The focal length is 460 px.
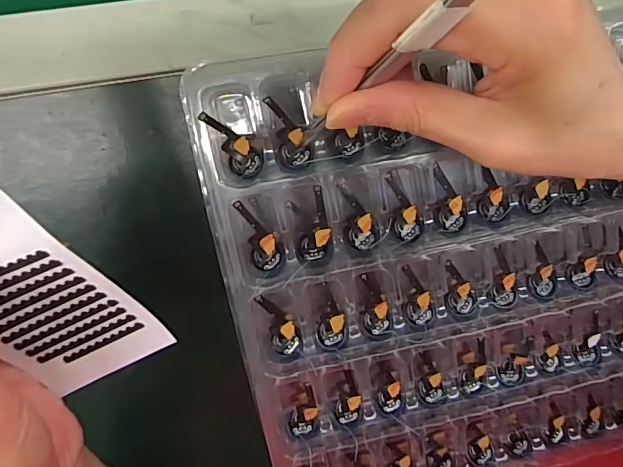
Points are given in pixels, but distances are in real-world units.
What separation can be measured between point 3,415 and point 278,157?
0.464ft

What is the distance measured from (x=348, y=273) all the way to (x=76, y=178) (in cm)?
17.2

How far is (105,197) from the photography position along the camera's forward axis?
0.968ft

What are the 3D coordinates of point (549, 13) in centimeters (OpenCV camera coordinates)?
(6.7, -6.2, 11.5)

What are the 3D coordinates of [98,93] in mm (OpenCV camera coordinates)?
(-118, -81, 276)

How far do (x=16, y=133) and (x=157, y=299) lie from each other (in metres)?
0.137

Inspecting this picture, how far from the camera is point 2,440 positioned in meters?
0.187

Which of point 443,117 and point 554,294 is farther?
point 554,294

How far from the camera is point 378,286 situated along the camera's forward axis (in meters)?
0.240

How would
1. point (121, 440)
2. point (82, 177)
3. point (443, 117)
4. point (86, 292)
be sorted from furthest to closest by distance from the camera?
point (121, 440)
point (82, 177)
point (86, 292)
point (443, 117)

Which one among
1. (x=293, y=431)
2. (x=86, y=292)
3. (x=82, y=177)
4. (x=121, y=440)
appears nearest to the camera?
(x=86, y=292)

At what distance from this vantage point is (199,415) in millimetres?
360

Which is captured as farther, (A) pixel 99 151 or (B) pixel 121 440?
(B) pixel 121 440

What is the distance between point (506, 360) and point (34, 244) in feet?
0.788

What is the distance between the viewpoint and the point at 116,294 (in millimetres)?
219

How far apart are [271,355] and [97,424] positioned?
17.7cm

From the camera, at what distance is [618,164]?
16.0 centimetres

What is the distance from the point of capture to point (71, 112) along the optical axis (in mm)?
279

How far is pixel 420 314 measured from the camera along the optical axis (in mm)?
248

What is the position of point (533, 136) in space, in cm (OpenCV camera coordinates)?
(7.4, -3.2, 14.1)

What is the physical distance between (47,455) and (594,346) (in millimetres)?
279

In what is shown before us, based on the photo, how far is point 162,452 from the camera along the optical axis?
14.16 inches
